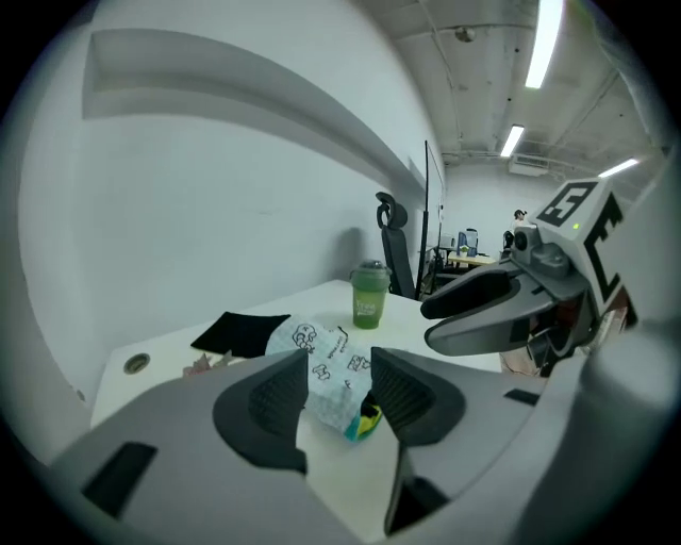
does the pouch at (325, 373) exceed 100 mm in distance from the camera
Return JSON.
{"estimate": true}
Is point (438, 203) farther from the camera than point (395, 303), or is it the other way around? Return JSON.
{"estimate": "point (438, 203)"}
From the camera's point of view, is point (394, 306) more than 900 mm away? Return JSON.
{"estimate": false}
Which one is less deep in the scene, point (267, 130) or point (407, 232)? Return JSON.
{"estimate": "point (267, 130)"}
